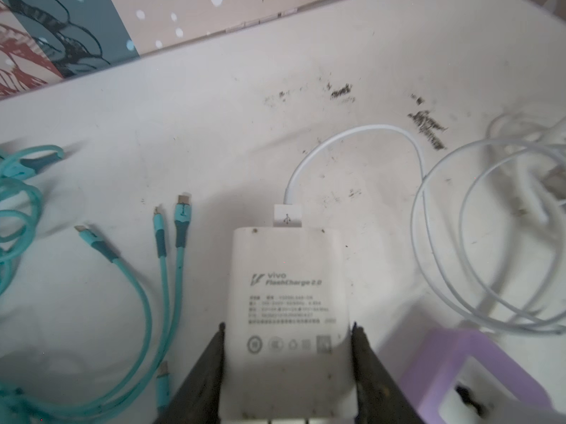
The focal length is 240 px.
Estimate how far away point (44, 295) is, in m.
0.161
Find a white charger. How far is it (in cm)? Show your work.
Pixel: (289, 286)
Edges: (227, 315), (348, 310)
Size in the image = √((348 - 227)² + (315 - 310)²) = 121 px
Real size ≈ 4.3 cm
Depth = focal length × real size / size in the image = 240 × 4.3 / 121 = 8.5 cm
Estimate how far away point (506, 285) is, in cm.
17.1
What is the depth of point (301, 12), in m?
0.319
